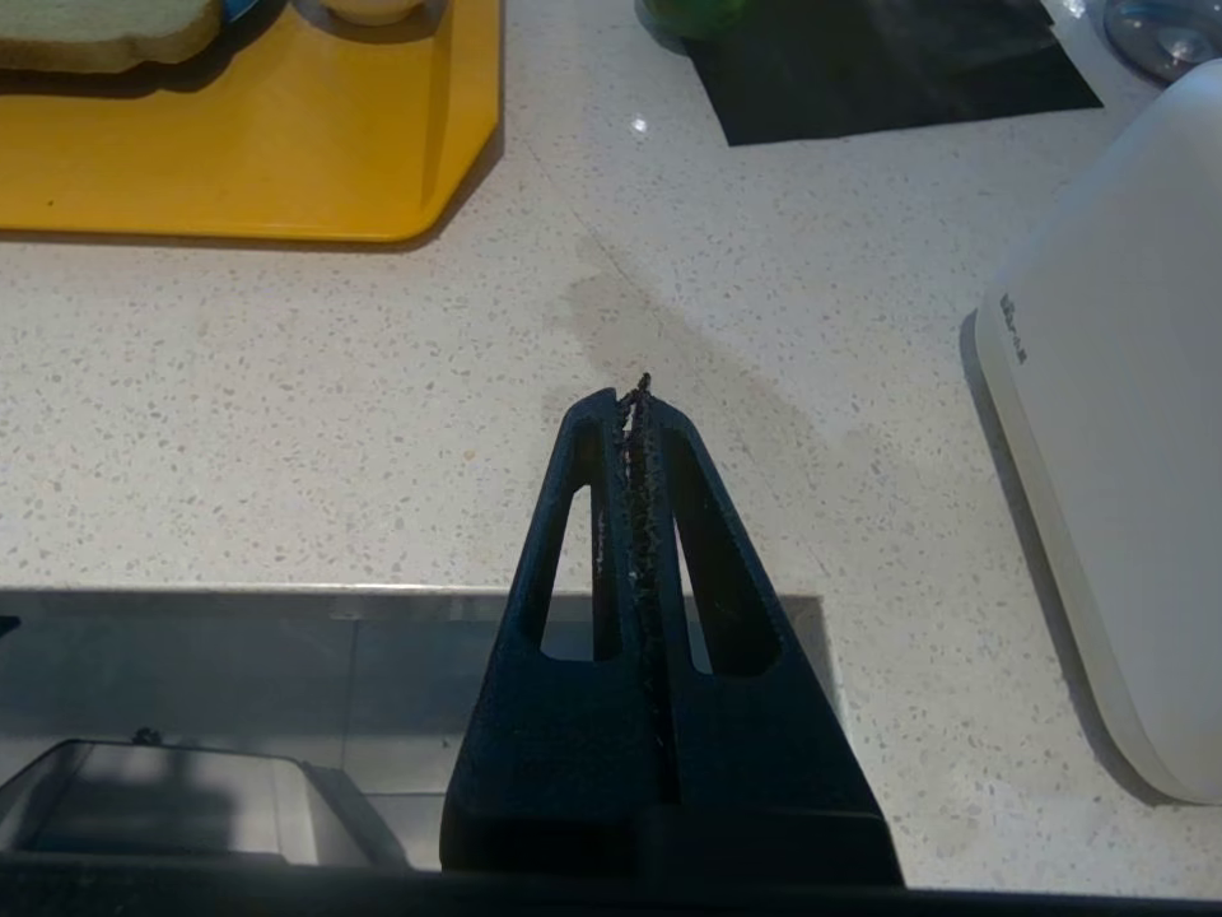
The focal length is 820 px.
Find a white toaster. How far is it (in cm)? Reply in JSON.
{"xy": [1190, 447], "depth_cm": 26.8}
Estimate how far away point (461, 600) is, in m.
0.333
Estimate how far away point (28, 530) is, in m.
0.327
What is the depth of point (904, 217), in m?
0.446
